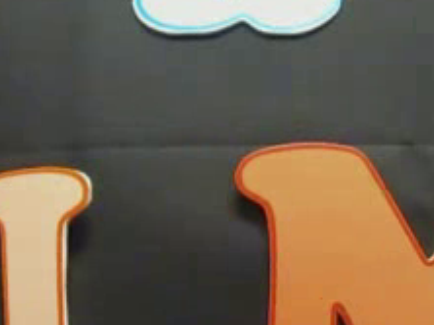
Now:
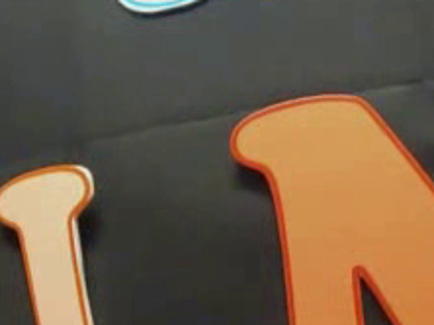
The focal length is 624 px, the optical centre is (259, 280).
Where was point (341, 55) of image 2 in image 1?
[344, 107]
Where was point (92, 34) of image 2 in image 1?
[103, 43]
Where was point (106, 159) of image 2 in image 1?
[103, 169]
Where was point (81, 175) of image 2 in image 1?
[80, 180]
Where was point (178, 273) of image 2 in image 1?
[161, 289]
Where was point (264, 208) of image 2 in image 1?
[258, 239]
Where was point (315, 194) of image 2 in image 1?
[308, 233]
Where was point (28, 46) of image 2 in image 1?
[33, 42]
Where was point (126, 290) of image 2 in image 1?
[105, 299]
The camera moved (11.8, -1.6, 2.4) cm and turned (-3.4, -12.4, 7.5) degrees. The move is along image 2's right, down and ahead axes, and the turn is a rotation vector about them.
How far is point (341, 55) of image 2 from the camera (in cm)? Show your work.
In image 1: (344, 107)
Lens distortion: too large to triangulate
Depth by eye ~ 58.2 cm
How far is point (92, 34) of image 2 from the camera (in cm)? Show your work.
In image 1: (103, 43)
Lens distortion: too large to triangulate
Depth by eye ~ 67.9 cm
